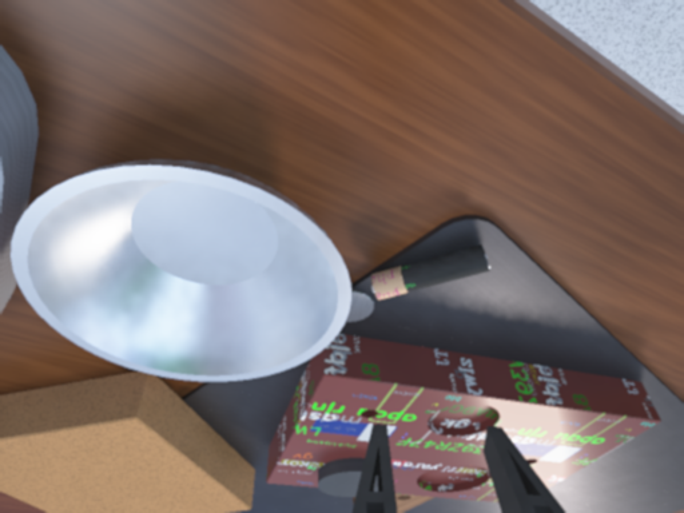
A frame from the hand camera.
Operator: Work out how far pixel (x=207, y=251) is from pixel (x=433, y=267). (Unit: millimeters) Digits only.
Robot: 86
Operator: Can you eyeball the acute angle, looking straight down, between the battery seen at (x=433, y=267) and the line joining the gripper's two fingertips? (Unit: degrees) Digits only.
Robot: 22
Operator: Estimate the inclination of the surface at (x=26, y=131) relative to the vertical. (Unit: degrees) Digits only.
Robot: 0
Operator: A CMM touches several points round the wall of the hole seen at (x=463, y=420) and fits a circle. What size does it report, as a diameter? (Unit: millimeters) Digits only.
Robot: 36
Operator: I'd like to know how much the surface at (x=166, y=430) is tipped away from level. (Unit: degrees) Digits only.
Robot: 89
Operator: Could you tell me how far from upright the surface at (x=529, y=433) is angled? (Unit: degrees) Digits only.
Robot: 90
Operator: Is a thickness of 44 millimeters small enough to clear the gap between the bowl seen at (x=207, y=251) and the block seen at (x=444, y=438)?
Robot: no
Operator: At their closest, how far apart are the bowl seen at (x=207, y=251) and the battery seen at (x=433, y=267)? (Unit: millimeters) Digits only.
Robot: 20
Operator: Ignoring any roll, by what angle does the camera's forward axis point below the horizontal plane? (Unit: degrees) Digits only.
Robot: 44
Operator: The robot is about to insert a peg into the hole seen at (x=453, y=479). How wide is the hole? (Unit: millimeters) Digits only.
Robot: 45
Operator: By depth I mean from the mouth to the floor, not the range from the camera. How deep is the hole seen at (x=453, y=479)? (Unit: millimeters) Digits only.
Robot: 5
